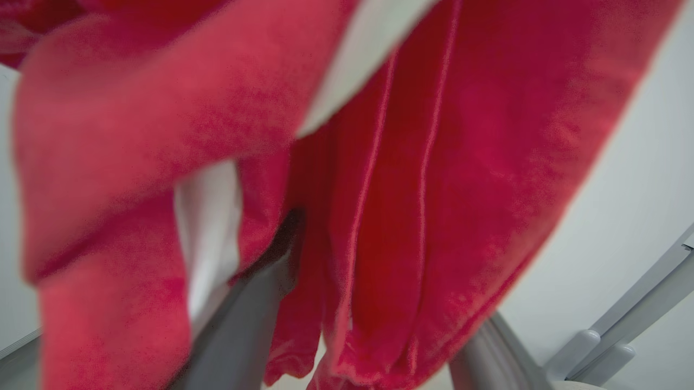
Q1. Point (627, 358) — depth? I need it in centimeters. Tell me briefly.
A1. It's about 48.3 cm away.

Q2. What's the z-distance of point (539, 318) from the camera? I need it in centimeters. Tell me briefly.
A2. 54.3 cm.

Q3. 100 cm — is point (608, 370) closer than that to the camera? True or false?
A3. true

